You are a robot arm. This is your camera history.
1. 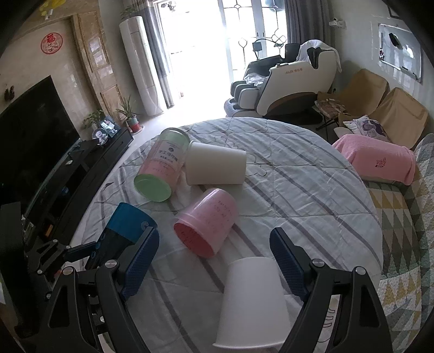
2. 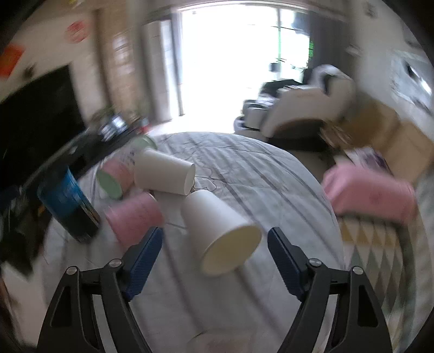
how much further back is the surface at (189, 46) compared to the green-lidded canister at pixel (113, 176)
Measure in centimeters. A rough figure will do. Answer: It's 196cm farther away.
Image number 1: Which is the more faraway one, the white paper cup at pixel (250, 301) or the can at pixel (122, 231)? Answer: The can lies farther out.
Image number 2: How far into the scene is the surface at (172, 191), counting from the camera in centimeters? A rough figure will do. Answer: Roughly 25cm.
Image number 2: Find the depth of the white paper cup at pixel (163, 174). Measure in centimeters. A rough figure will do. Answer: Close to 24cm.
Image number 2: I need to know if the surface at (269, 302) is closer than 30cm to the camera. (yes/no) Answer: yes
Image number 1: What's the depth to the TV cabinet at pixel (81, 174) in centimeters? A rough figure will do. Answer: 121cm or so.
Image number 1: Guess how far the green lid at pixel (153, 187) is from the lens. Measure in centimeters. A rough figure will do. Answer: The depth is 24cm.
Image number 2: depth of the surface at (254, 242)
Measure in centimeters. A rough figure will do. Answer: The depth is 15cm.
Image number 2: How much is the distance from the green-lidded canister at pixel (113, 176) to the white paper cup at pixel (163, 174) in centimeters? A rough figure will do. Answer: approx 8cm
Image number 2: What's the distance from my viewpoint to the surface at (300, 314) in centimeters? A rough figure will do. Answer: It's about 4cm away.
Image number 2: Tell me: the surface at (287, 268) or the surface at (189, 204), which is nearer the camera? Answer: the surface at (287, 268)
